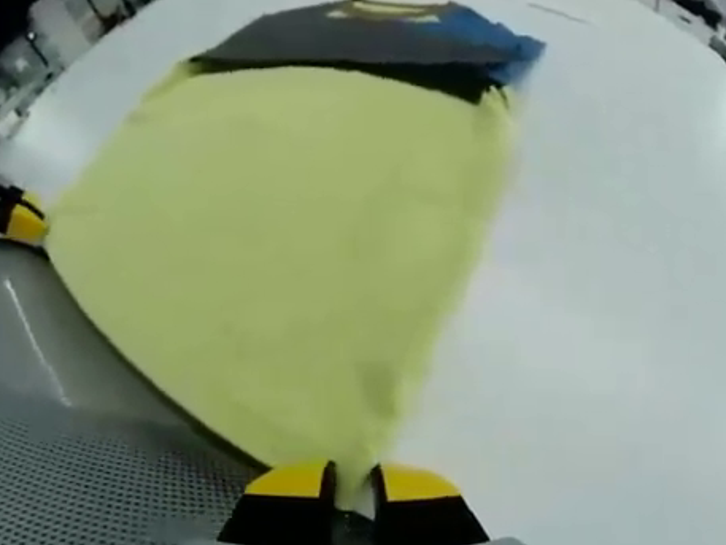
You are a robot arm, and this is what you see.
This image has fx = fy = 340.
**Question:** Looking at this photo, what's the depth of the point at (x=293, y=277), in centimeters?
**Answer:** Looks like 15.1 cm.

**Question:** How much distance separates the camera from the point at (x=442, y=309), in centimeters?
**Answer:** Its depth is about 13.4 cm.

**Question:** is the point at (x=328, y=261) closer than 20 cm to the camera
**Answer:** yes

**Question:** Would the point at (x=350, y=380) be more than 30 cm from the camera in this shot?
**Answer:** no

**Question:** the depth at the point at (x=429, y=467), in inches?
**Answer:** Roughly 4.2 in from the viewpoint.

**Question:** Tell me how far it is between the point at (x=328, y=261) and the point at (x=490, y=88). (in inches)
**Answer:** Best guess: 6.4 in.

